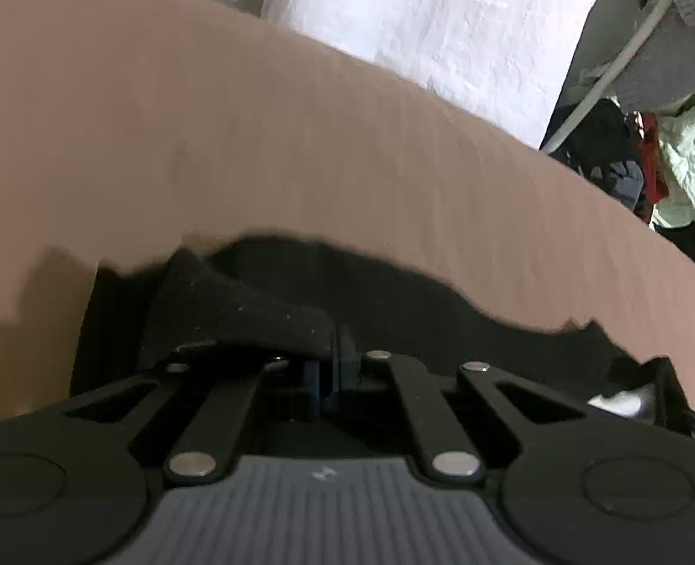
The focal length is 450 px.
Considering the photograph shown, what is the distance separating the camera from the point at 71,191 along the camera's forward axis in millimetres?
183

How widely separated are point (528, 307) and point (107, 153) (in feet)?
0.898

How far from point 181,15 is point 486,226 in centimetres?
29.2

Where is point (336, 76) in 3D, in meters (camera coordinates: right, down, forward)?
(-0.007, -0.167, 0.338)

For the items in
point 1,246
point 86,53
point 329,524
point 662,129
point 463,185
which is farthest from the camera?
point 662,129

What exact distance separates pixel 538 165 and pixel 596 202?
0.324 ft

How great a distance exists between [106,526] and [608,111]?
959 millimetres

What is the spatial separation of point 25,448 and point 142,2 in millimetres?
365

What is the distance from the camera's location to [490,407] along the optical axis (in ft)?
0.268

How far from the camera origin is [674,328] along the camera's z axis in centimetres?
39.4

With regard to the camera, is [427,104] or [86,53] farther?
[427,104]

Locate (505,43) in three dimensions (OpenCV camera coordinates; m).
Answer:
(0.218, -0.316, 0.516)

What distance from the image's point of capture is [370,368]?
109mm

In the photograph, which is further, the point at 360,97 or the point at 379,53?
the point at 379,53

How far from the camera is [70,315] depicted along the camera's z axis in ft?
0.513

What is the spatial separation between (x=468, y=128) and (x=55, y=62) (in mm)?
348

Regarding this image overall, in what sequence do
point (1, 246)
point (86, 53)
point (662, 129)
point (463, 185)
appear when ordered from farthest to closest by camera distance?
1. point (662, 129)
2. point (463, 185)
3. point (86, 53)
4. point (1, 246)

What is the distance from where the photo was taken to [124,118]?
0.720ft

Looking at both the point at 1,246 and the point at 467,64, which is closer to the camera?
the point at 1,246

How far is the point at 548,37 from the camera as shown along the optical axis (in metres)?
0.512

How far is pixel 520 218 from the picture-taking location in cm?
34.6

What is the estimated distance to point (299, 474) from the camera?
2.46 inches

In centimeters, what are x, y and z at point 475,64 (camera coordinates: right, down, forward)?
(17.6, -28.7, 53.5)
